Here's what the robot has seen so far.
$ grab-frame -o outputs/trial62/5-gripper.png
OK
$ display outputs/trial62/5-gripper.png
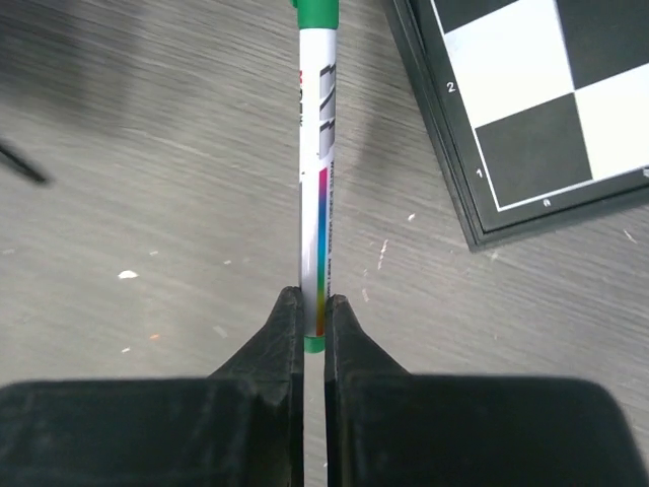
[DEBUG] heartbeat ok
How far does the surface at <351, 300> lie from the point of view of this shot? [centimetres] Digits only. 23.8
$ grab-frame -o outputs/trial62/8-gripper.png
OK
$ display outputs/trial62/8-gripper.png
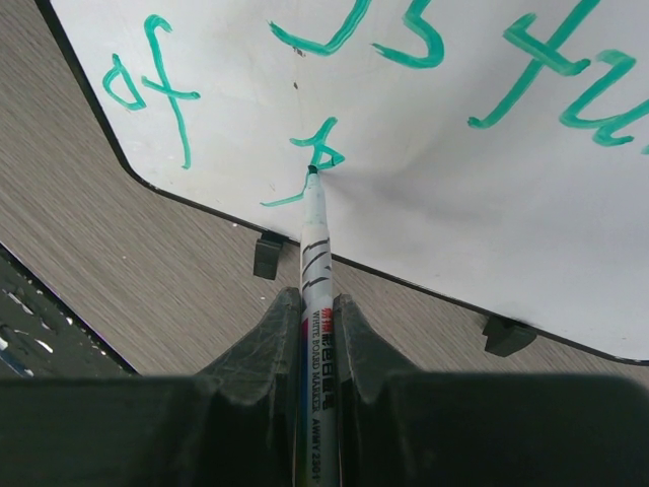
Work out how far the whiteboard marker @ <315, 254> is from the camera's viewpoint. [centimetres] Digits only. 14.1
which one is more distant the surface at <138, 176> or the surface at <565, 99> surface at <138, 176>
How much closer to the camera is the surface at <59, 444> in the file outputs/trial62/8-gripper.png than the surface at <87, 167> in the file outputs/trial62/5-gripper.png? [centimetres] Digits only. 20.3
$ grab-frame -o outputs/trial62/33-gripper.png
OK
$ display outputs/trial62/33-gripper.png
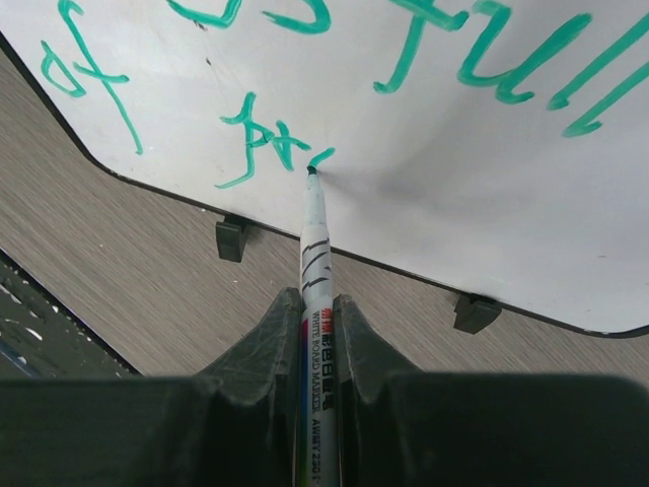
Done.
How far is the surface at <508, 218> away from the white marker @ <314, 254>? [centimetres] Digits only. 7.5
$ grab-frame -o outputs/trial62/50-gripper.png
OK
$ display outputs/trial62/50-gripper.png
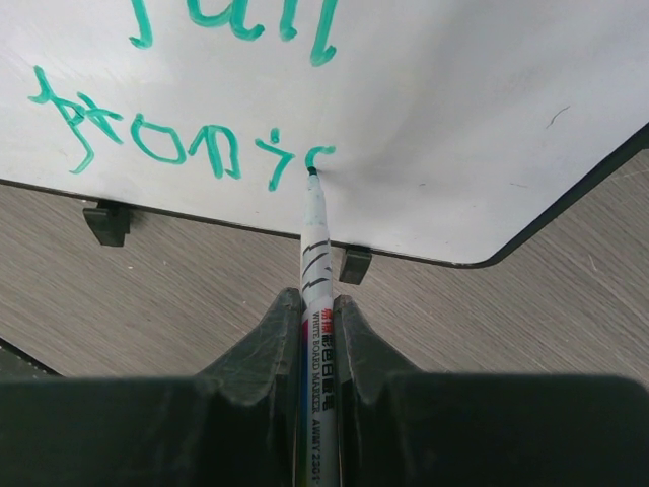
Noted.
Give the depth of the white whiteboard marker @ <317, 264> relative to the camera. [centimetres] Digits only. 13.7
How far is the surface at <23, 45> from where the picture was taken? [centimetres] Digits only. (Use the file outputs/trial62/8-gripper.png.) 25.3
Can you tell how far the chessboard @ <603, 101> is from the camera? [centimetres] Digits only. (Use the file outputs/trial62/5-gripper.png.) 15.3
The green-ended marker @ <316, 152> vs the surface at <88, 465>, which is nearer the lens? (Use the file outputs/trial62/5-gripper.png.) surface at <88, 465>
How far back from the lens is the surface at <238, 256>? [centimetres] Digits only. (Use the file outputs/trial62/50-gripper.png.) 27.5
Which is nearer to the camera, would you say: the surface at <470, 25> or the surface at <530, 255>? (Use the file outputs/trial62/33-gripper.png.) surface at <470, 25>
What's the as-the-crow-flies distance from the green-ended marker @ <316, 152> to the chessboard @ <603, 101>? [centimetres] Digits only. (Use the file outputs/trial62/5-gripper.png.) 10.9
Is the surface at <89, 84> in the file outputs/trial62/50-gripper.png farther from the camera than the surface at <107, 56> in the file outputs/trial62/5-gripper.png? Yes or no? No
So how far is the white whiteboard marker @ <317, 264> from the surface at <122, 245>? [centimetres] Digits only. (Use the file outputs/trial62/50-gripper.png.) 16.3
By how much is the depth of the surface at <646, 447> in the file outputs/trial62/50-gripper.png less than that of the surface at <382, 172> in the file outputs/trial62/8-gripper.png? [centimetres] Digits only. 13.1
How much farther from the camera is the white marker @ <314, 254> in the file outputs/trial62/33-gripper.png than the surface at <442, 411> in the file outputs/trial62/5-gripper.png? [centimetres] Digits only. 10.9
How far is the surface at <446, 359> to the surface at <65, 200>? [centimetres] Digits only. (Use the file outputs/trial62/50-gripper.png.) 26.4
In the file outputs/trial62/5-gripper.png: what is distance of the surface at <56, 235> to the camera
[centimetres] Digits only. 26.1
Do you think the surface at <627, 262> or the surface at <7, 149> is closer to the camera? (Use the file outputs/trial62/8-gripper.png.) surface at <627, 262>
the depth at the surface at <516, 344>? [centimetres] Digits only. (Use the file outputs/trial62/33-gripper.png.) 26.5
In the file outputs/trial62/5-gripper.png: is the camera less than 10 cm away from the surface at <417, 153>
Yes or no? No
